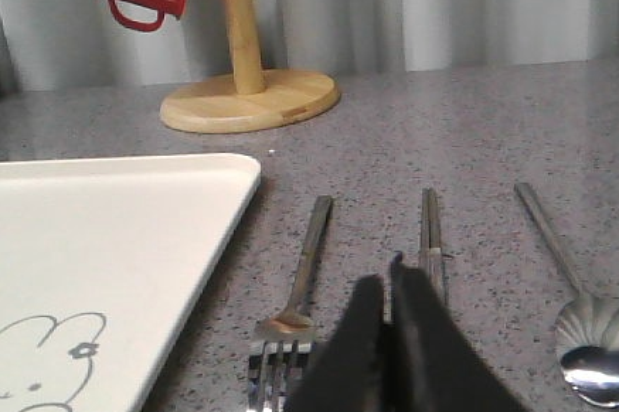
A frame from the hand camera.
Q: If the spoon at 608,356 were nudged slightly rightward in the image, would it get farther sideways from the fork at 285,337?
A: yes
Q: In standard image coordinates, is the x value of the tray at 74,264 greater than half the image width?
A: no
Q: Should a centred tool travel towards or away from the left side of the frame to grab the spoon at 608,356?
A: away from
